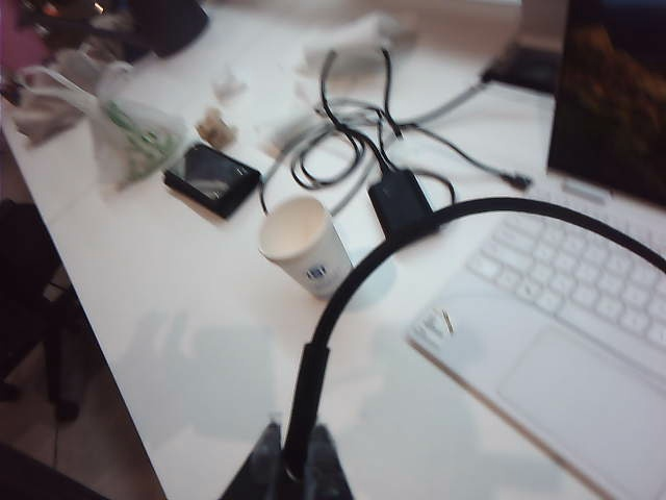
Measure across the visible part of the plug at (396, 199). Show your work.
Actual size ≈ 5.3 cm
Edges: (375, 211), (420, 187)
Size in the image = sqrt((420 - 375)^2 + (211 - 187)^2) = 51 px
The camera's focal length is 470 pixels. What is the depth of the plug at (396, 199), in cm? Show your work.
Distance = focal length * actual size / size in the image = 470 * 5.3 / 51 = 48.8 cm
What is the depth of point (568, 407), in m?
0.34
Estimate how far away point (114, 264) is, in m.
0.69
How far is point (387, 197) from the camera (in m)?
0.51
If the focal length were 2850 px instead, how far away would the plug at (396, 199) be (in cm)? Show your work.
Distance = focal length * actual size / size in the image = 2850 * 5.3 / 51 = 296.2 cm
